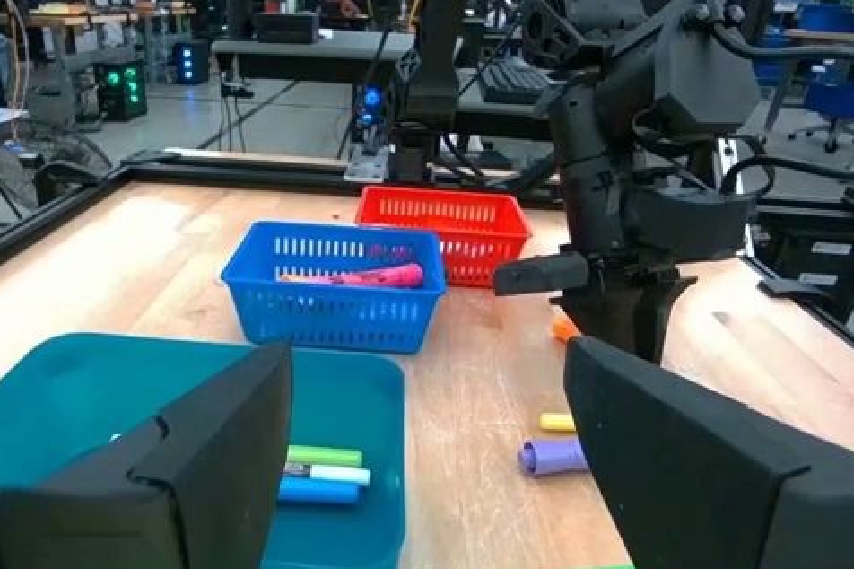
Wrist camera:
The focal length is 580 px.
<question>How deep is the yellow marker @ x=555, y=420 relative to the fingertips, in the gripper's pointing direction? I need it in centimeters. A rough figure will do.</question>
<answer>20 centimeters</answer>
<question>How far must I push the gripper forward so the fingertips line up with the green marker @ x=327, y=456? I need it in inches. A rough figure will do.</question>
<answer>6 inches</answer>
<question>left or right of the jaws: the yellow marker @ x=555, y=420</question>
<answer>right</answer>
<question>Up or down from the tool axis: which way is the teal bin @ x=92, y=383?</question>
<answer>down</answer>
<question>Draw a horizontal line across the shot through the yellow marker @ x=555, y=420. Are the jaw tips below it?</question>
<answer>nope</answer>
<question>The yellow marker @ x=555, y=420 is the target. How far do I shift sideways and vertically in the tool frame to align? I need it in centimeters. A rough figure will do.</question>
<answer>right 10 centimeters, down 16 centimeters</answer>
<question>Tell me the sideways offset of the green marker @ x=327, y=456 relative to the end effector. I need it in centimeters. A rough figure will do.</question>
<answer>left 3 centimeters</answer>
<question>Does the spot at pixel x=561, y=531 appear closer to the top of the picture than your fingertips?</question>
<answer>nope</answer>
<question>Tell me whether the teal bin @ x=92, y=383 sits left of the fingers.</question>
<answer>yep</answer>
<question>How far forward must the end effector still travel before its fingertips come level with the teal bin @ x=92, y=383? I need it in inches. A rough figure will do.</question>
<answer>7 inches</answer>
